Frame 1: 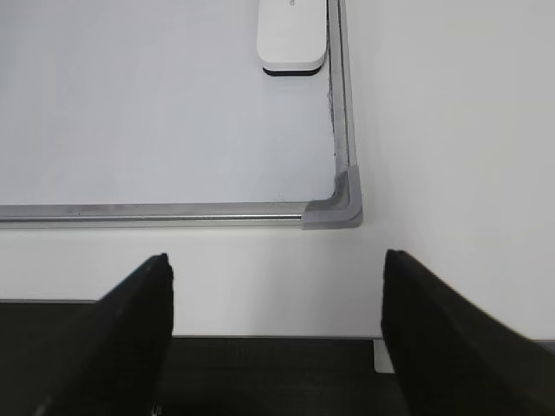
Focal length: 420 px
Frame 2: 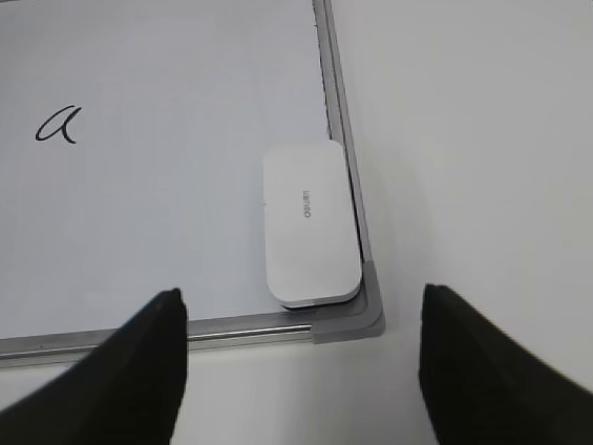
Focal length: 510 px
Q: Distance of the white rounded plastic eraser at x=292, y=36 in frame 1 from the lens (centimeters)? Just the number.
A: 39.1
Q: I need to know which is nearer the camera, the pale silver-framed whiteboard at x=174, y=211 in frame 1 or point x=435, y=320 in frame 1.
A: point x=435, y=320 in frame 1
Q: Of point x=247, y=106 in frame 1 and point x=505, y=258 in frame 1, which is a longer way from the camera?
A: point x=247, y=106 in frame 1
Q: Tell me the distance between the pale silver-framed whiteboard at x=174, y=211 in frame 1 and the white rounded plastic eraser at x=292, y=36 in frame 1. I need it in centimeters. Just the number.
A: 19.1
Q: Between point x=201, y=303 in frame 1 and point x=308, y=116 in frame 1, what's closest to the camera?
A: point x=201, y=303 in frame 1
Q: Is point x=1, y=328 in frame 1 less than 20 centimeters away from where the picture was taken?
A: no
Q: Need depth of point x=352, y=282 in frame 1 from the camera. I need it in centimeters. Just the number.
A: 31.6
